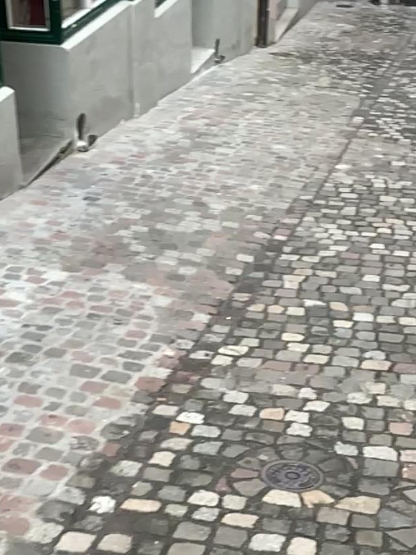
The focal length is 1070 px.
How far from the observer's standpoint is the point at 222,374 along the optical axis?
151 inches

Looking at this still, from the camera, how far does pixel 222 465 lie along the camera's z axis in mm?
3193

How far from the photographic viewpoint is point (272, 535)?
2830 mm

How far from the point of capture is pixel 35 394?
141 inches

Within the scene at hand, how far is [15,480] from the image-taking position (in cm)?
305

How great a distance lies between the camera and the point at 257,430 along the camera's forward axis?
135 inches

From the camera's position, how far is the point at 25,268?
15.4 ft

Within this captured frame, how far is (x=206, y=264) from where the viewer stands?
4938 millimetres

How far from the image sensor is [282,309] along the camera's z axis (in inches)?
176
